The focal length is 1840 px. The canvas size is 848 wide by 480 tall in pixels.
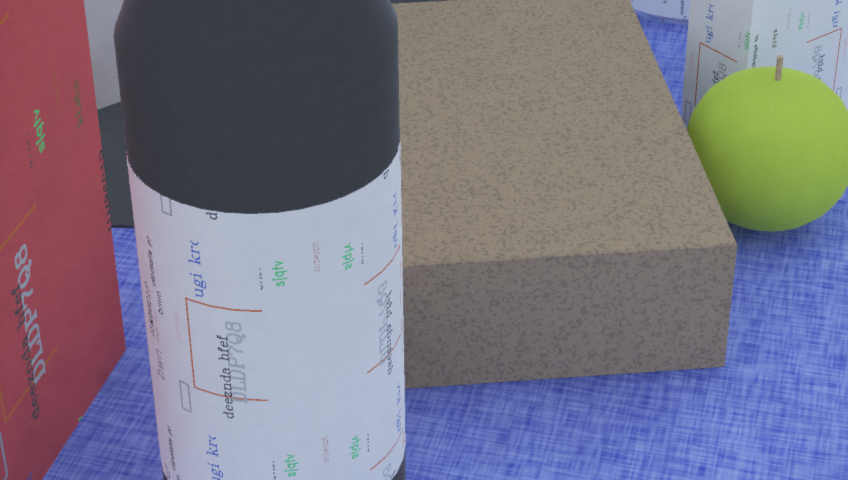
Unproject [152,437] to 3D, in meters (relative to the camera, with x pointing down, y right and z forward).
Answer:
(0.069, -0.094, 0.640)

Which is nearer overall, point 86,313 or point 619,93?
point 86,313

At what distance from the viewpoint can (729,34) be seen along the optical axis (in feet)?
2.49

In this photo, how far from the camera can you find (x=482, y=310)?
643 millimetres

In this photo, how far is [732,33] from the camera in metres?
0.76

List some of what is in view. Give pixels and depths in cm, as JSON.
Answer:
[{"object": "box", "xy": [550, 199], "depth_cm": 66.3}]

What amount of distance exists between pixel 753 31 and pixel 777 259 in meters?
0.10

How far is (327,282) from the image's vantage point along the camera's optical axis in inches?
19.68

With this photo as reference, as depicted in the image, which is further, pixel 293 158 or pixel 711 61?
pixel 711 61

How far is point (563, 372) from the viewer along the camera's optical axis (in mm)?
662

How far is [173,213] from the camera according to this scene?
49.1 cm

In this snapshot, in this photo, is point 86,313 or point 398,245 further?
point 86,313

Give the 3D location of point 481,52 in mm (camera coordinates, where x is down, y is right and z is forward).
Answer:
(-77, 24, 757)

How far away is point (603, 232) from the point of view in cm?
64.4

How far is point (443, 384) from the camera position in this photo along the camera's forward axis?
65.9 centimetres

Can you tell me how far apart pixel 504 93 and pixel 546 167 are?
0.190 ft

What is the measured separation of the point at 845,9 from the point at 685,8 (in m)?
0.12

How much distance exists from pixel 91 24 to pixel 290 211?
35.4 cm
